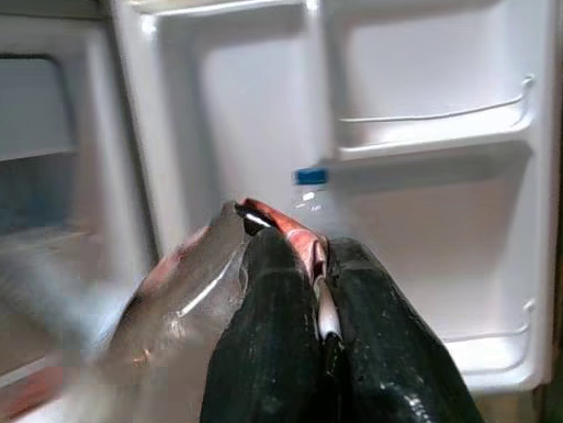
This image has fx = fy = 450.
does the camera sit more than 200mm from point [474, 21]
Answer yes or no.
yes
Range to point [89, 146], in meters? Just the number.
0.484
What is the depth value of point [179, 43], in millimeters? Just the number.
401
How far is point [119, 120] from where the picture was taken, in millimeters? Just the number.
456
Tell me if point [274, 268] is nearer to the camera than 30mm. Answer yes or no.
no
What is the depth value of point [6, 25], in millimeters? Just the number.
426
